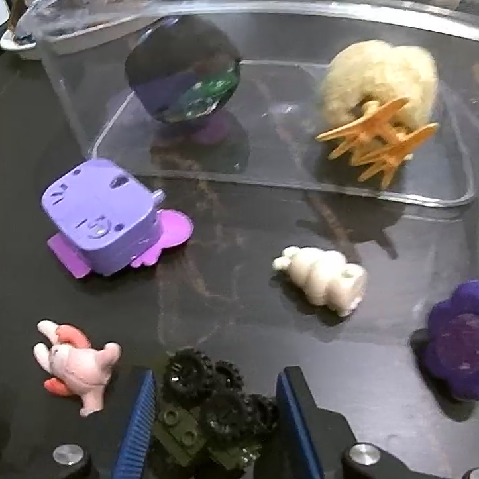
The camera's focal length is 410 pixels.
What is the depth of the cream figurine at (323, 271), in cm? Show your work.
True size: about 2.1 cm
Edge pixels: (305, 299), (337, 251)
Size in the image = sqrt((337 - 305)^2 + (299 - 251)^2) = 58 px
Distance from the camera = focal length * true size / size in the image = 410 * 2.1 / 58 = 14.8 cm
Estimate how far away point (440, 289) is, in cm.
15.1
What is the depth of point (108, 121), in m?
0.191
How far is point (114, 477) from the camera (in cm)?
7.5
